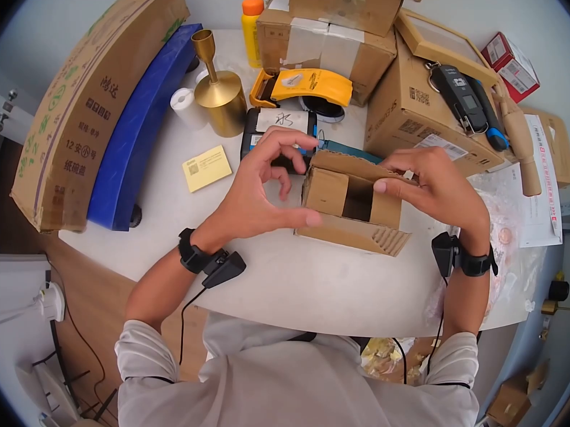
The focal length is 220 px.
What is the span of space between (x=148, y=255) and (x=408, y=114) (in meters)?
0.460

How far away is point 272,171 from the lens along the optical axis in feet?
0.927

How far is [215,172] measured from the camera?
0.340m

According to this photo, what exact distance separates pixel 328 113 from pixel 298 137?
174 millimetres

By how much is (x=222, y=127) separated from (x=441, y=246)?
374 mm

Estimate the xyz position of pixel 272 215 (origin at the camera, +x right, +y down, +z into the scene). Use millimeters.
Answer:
(-12, 2, 218)

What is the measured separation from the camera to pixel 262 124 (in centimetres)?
30.7

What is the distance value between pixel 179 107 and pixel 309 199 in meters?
0.244

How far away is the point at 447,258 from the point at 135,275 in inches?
20.65

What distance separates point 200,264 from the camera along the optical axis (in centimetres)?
27.6

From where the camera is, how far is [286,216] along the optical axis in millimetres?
209

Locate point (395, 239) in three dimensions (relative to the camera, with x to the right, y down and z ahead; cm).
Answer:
(12.5, 2.9, 22.8)

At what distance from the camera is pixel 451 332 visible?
25.7 centimetres

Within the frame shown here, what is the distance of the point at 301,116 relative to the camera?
30.8 cm

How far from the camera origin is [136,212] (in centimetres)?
33.0

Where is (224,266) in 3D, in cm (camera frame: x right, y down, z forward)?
(-8.3, 7.2, 28.9)

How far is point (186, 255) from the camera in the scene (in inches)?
10.17

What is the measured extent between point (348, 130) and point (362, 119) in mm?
40
